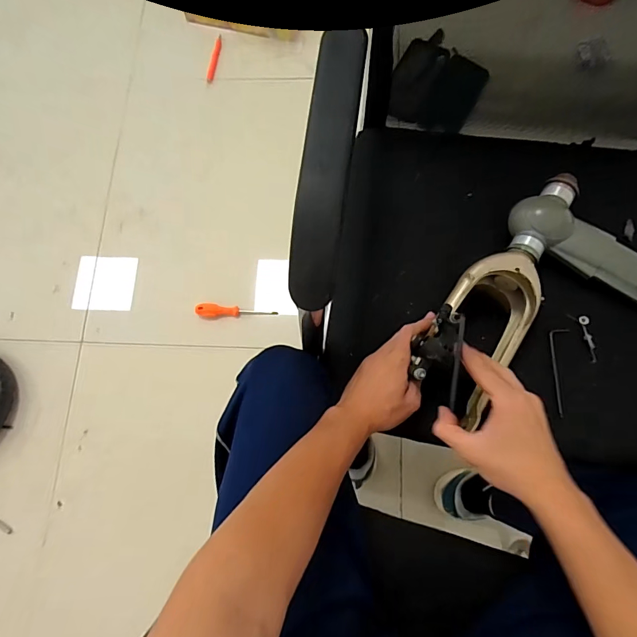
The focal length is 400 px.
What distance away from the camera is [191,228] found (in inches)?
44.80

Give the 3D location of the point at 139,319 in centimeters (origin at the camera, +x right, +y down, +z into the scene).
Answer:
(-47.4, 0.2, 106.6)

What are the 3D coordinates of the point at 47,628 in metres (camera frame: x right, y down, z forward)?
(-0.595, 0.679, 0.883)

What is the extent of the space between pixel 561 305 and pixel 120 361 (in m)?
0.968

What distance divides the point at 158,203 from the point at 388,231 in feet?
2.671

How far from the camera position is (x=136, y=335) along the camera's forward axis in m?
1.051

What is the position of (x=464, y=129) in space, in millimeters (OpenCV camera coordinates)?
(400, -518, 1102)

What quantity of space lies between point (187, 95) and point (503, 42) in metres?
0.974

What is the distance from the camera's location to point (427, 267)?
1.813 feet

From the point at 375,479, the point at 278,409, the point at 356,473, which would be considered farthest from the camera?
the point at 375,479

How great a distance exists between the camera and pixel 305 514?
1.044 ft

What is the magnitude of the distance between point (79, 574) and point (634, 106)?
187.4 centimetres

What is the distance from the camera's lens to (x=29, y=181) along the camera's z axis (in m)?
1.141

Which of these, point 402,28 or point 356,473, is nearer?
point 356,473

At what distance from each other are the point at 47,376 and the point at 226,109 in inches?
34.60

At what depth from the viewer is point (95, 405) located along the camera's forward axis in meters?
0.987

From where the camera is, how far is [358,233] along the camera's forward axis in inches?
22.34

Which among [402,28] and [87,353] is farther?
[402,28]

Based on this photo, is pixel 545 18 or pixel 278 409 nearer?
pixel 278 409

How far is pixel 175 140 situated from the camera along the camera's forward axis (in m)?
1.163

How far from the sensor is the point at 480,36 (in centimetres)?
122.2

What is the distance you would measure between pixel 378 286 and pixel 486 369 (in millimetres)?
204

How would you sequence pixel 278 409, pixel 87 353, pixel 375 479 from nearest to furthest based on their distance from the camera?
pixel 278 409 → pixel 375 479 → pixel 87 353
